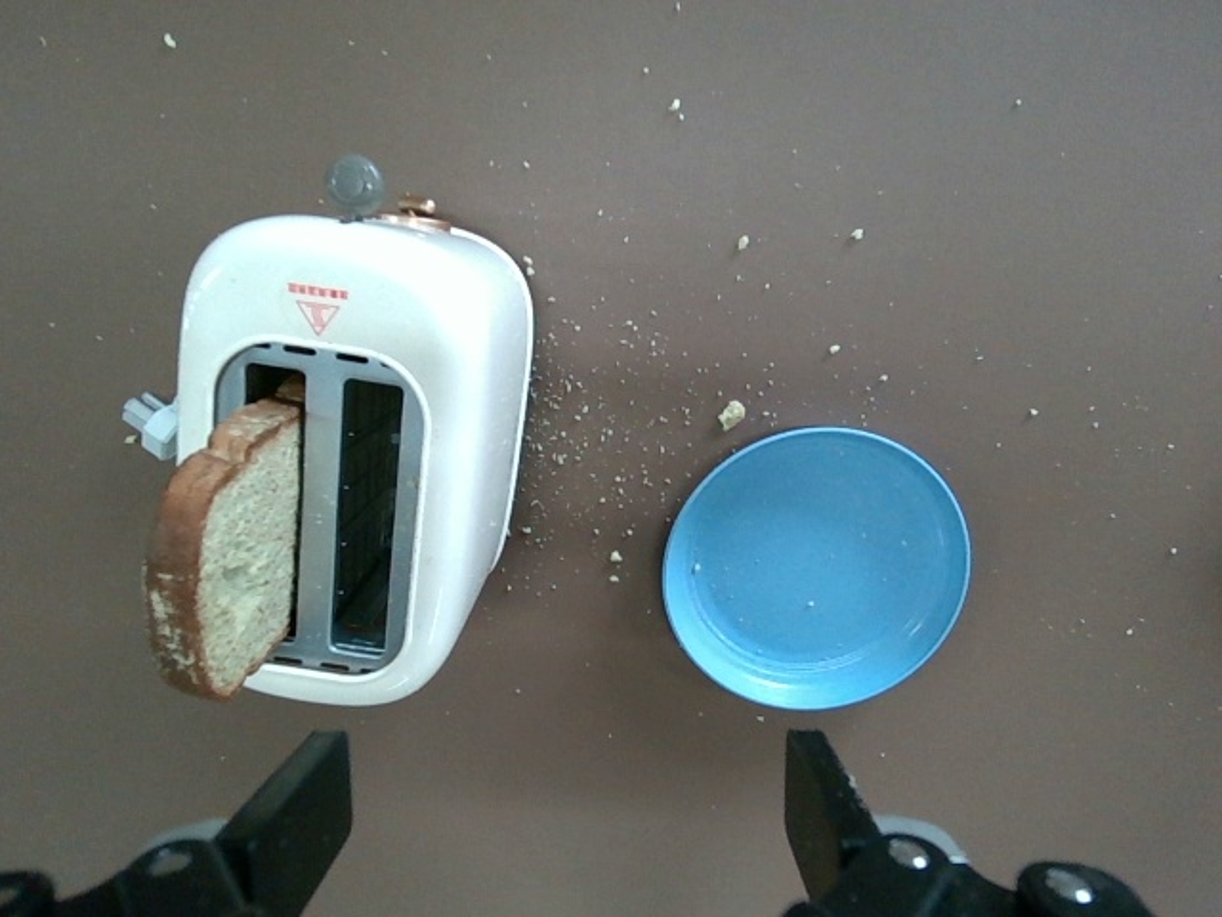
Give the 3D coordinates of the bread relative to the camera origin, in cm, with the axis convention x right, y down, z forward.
(-14.3, 3.2, 26.5)
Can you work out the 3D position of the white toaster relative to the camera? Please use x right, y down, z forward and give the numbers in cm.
(-8.8, -6.2, 29.3)
